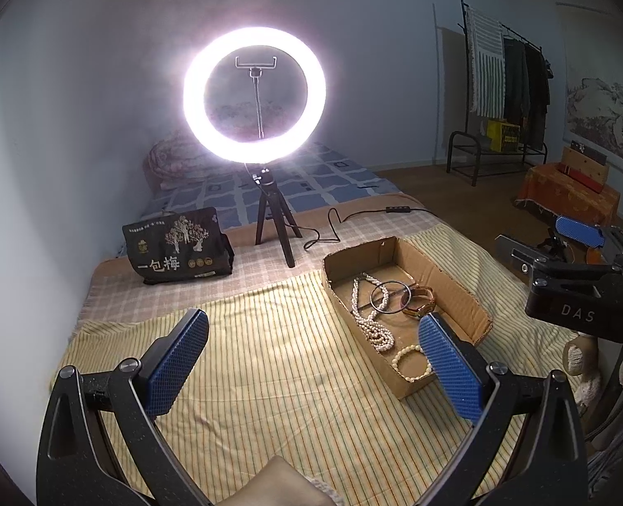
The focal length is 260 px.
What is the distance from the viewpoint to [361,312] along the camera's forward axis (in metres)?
0.41

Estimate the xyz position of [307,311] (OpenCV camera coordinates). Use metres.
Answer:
(-0.006, 0.100, 0.430)

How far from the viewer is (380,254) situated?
0.48 meters

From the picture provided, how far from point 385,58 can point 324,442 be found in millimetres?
2157

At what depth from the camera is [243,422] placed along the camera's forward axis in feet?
0.89

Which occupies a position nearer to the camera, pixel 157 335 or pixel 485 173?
pixel 157 335

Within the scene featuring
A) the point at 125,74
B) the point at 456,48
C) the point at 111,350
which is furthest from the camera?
the point at 456,48

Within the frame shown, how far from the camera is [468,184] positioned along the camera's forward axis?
1681 mm

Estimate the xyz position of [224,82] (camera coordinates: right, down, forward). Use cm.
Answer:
(-15.1, -29.0, 34.7)

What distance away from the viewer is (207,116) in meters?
0.37

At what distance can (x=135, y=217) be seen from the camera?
0.86m

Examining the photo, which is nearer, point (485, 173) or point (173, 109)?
point (173, 109)

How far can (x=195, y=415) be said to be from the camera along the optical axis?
0.27m

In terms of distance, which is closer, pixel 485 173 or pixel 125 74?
pixel 125 74

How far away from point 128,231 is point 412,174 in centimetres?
199.5

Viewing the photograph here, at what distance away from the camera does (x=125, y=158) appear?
0.80 meters

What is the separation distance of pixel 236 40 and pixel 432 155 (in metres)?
2.22

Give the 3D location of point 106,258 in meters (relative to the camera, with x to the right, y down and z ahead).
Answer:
(-0.639, 0.028, 0.607)

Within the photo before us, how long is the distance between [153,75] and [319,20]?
3.807ft

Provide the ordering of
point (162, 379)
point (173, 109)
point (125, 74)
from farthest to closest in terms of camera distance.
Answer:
point (173, 109) → point (125, 74) → point (162, 379)

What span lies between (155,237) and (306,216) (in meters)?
0.41

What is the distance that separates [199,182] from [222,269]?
2.638 feet

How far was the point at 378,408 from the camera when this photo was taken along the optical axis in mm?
278
